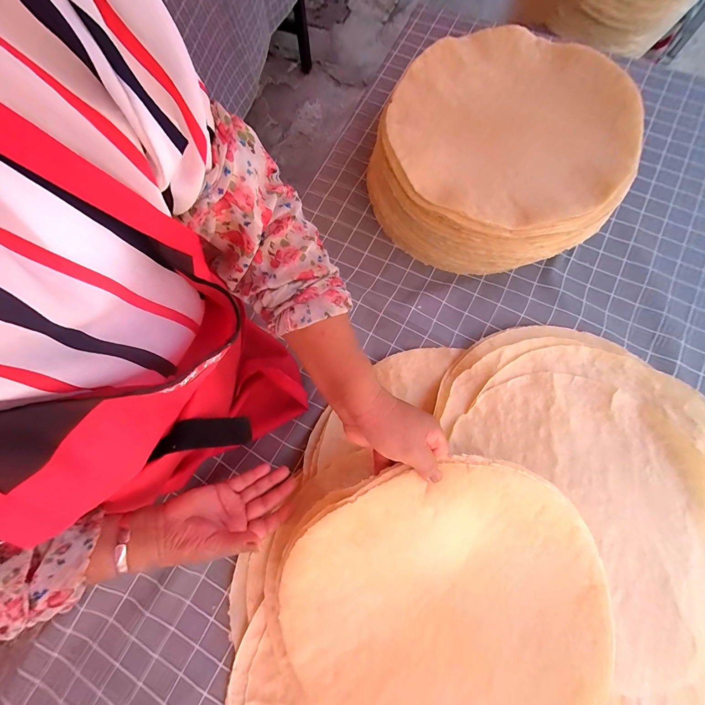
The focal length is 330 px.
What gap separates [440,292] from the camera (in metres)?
0.537

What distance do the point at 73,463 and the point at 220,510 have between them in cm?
20.9

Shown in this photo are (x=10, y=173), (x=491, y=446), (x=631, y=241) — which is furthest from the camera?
(x=631, y=241)

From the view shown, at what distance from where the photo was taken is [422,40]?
2.287ft

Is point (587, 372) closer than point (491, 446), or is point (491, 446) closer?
point (491, 446)

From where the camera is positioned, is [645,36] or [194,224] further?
[645,36]

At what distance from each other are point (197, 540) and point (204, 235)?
0.981 ft

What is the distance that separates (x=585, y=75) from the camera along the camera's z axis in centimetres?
48.9

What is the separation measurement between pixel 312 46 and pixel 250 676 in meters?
2.330

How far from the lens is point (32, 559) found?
288 mm

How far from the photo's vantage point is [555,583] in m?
0.368

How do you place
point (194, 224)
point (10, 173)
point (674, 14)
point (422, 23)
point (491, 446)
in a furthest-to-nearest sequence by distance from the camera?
1. point (674, 14)
2. point (422, 23)
3. point (491, 446)
4. point (194, 224)
5. point (10, 173)

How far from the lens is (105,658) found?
0.428 meters

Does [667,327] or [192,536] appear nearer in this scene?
[192,536]

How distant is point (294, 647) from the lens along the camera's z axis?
0.387m

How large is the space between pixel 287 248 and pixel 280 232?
0.015m

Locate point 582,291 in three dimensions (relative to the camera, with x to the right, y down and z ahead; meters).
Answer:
(0.377, -0.100, 0.536)

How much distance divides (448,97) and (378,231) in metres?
0.222

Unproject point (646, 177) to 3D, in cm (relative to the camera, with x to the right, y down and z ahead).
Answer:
(53.7, -32.0, 59.5)

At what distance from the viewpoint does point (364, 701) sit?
37.2cm

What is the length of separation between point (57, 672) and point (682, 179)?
1249 mm

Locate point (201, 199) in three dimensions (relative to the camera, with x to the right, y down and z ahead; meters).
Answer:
(-0.109, -0.111, 0.237)

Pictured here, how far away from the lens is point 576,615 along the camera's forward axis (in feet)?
1.197
